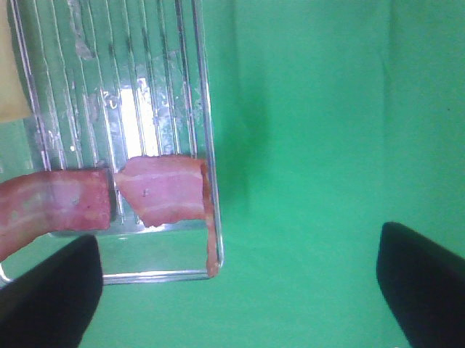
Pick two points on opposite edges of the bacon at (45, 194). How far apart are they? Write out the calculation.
Real size ≈ 4.2 cm
Opposite edges: (39, 172), (57, 230)
Size in pixels = sqrt((57 - 39)^2 + (230 - 172)^2) = 61 px
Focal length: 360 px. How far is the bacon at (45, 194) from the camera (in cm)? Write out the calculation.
Depth = focal length * real size / size in pixels = 360 * 4.2 / 61 = 24.8 cm
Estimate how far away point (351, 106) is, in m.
0.231
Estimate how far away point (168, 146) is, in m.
0.240
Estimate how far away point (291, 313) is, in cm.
26.9
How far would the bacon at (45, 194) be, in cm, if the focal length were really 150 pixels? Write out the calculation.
Depth = focal length * real size / size in pixels = 150 * 4.2 / 61 = 10.3 cm
